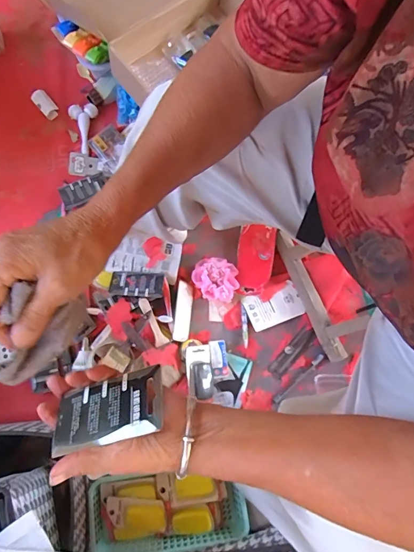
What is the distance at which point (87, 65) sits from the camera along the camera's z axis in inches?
31.25

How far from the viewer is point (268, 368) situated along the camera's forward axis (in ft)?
2.485

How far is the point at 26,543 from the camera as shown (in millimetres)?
341

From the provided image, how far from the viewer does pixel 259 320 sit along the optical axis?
30.42 inches

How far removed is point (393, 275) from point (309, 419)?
0.126 meters

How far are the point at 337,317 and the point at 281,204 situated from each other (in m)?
0.460

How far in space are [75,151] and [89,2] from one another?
385 millimetres

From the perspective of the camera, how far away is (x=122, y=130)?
0.826m

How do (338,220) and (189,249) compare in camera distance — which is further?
(189,249)

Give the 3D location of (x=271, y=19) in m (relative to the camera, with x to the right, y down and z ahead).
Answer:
(0.042, -0.177, 0.255)

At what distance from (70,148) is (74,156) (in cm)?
3.9

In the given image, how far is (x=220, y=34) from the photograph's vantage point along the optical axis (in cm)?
30.5

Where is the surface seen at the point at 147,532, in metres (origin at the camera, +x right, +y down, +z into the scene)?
(-0.108, 0.442, 0.631)

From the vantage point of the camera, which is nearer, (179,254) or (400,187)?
(400,187)

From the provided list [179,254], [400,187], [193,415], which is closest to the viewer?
[400,187]

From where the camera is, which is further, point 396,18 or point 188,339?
point 188,339

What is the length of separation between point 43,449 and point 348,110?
0.641 meters

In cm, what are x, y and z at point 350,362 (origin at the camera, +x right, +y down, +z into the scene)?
(27.9, 17.1, 77.4)

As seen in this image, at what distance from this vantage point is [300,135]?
1.252 ft

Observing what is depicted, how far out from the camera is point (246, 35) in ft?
0.918

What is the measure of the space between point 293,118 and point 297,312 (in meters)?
0.483

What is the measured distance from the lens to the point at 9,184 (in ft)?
2.615

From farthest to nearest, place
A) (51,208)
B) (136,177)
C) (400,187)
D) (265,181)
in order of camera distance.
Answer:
1. (51,208)
2. (265,181)
3. (136,177)
4. (400,187)
